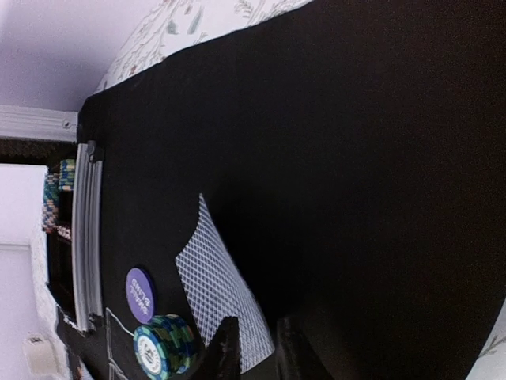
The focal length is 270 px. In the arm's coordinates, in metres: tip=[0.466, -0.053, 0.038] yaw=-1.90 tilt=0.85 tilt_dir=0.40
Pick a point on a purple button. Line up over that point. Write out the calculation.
Purple button: pixel (139, 289)
Where the gripper would land: (291, 310)
Gap right in the image ≈ -0.137 m
Gap up in the image ≈ -0.011 m, after correcting for the viewing angle (in raw pixels, the point is above the landing spot)
Image right, in the arm's axes = (cos(yaw), sin(yaw)) = (cos(-1.90), sin(-1.90)) = (-0.323, -0.946)
Image up, in the arm's axes = (-sin(yaw), cos(yaw)) = (0.946, -0.323)
Move = gap right × image right + gap up × image up = -0.137 × (-0.323, -0.946) + (-0.011) × (0.946, -0.323) = (0.034, 0.133) m
Goal = tip + move = (0.466, -0.053) + (0.034, 0.133) = (0.500, 0.080) m
Length of the move = √(0.034² + 0.133²) = 0.137 m
Lined up already (within 0.02 m)? 0.137 ≥ 0.02, so no
